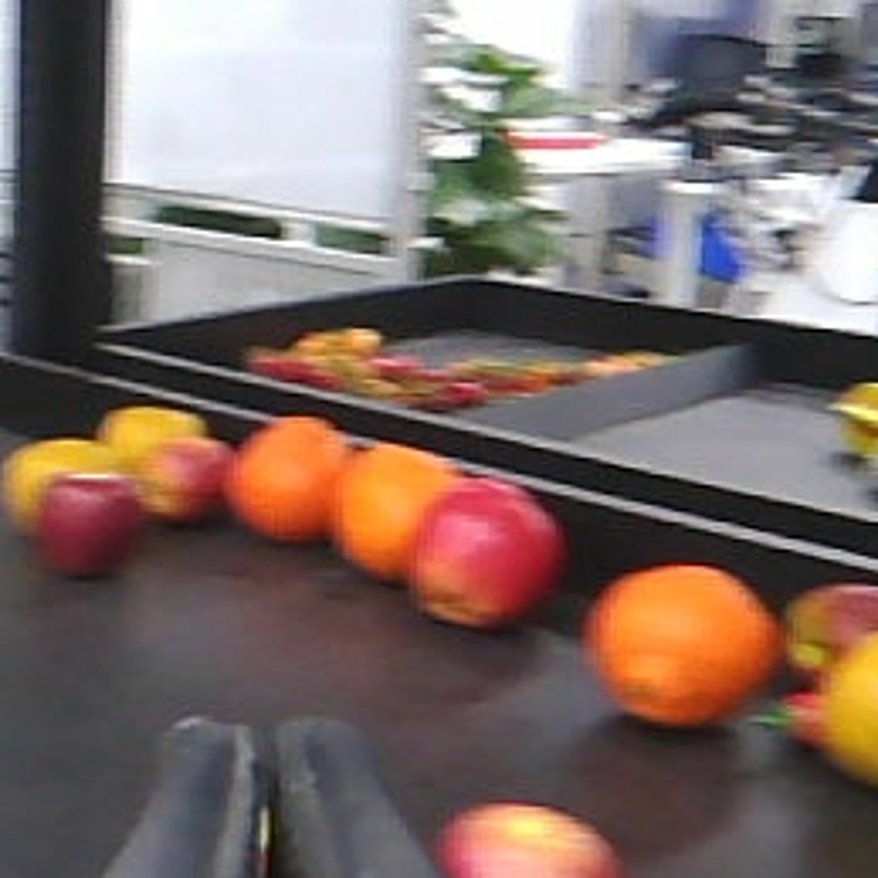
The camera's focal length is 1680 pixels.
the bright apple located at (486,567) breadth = 9.2 cm
